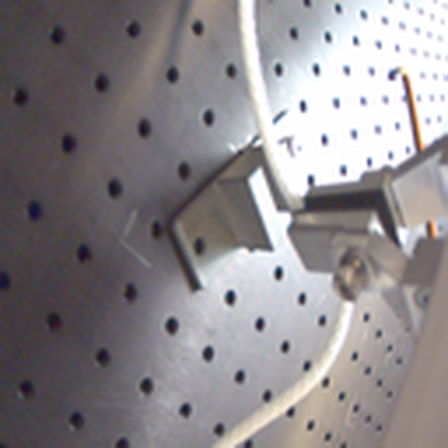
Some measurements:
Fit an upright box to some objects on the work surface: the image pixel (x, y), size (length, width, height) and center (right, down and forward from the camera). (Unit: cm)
metal bracket: [236, 211], [5.0, 3.1, 2.8], [0.5, -0.1, 17.2] cm

